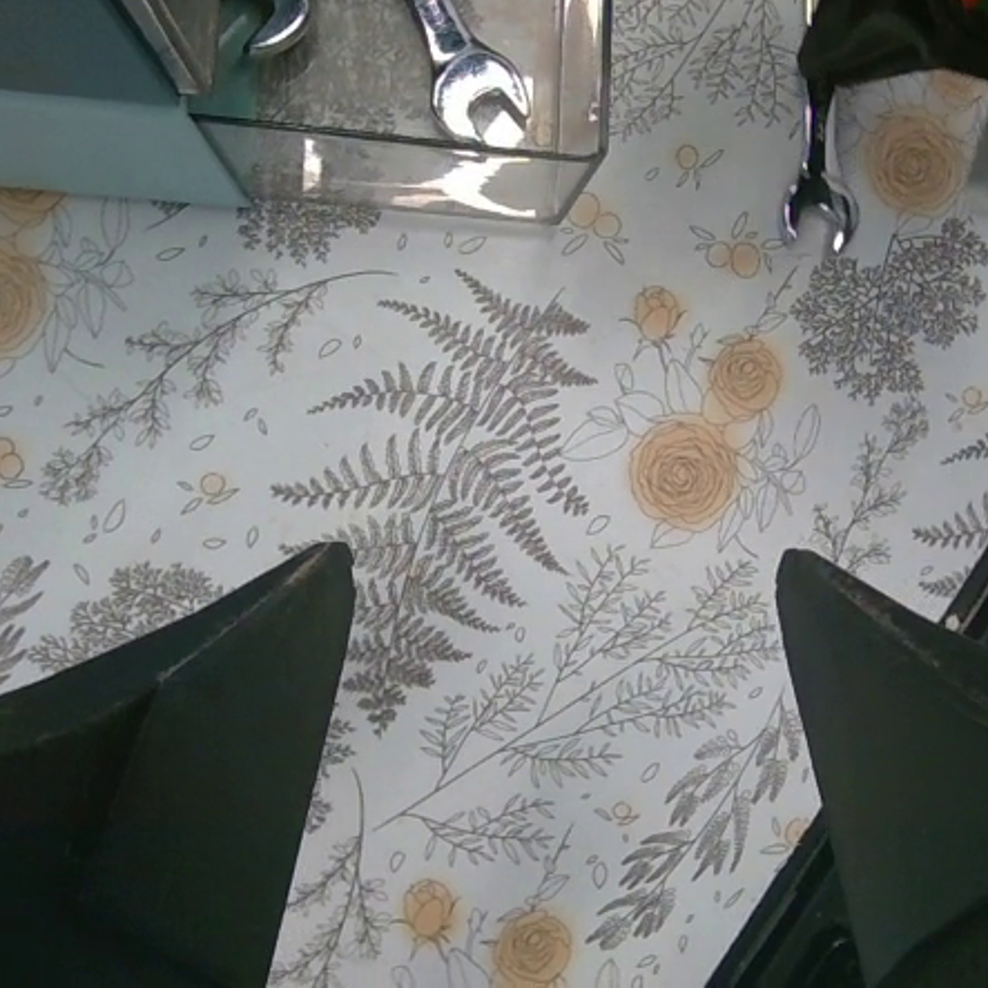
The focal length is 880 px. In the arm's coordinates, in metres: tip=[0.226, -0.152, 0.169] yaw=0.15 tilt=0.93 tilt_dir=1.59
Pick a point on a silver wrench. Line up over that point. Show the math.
Silver wrench: pixel (478, 90)
Going straight down, the gripper lands at: (491, 530)
Gap right in the image ≈ -0.007 m
Gap up in the image ≈ 0.151 m
Image right, in the arm's axes = (cos(yaw), sin(yaw)) = (cos(0.15), sin(0.15)) = (0.989, 0.149)
Image up, in the arm's axes = (-sin(yaw), cos(yaw)) = (-0.149, 0.989)
Move = gap right * image right + gap up * image up = -0.007 * (0.989, 0.149) + 0.151 * (-0.149, 0.989) = (-0.029, 0.148) m
New position = tip + move = (0.226, -0.152) + (-0.029, 0.148) = (0.197, -0.004) m
Length of the move = sqrt((-0.029)^2 + 0.148^2) = 0.151 m
Lined up before moving (within 0.02 m)? 0.151 >= 0.02, so no
